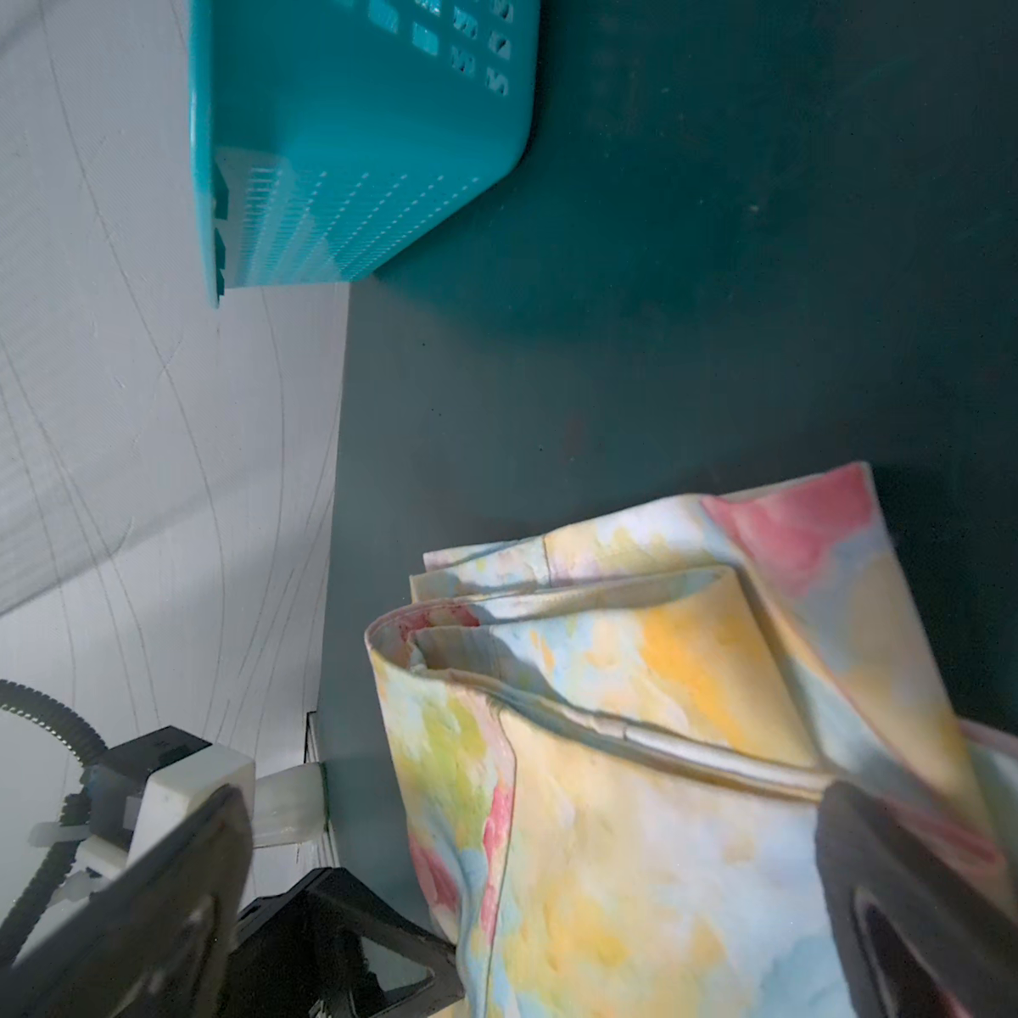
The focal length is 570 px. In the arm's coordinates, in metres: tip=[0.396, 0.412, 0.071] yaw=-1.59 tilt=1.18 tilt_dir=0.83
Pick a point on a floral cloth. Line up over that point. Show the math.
Floral cloth: pixel (637, 676)
Going straight down, the gripper lands at: (690, 788)
Error right in the picture ≈ -0.012 m
Error up in the picture ≈ 0.019 m
Picture right, in the arm's axes = (cos(yaw), sin(yaw)) = (cos(-1.59), sin(-1.59)) = (-0.019, -1.000)
Picture up, in the arm's axes = (-sin(yaw), cos(yaw)) = (1.000, -0.019)
Move = error right · picture right + error up · picture up = -0.012 · (-0.019, -1.000) + 0.019 · (1.000, -0.019) = (0.019, 0.012) m
Target = tip + move = (0.396, 0.412) + (0.019, 0.012) = (0.415, 0.424) m
Distance to move = √(0.019² + 0.012²) = 0.022 m
Lined up already (within 0.02 m)? 0.022 ≥ 0.02, so no
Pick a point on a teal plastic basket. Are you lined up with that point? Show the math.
Teal plastic basket: pixel (360, 108)
Going straight down, the gripper lands at: (690, 788)
Error right in the picture ≈ -0.058 m
Error up in the picture ≈ 0.166 m
Picture right, in the arm's axes = (cos(yaw), sin(yaw)) = (cos(-1.59), sin(-1.59)) = (-0.019, -1.000)
Picture up, in the arm's axes = (-sin(yaw), cos(yaw)) = (1.000, -0.019)
Move = error right · picture right + error up · picture up = -0.058 · (-0.019, -1.000) + 0.166 · (1.000, -0.019) = (0.167, 0.055) m
Target = tip + move = (0.396, 0.412) + (0.167, 0.055) = (0.563, 0.467) m
Distance to move = √(0.167² + 0.055²) = 0.176 m
Lined up (within 0.02 m)? 0.176 ≥ 0.02, so no
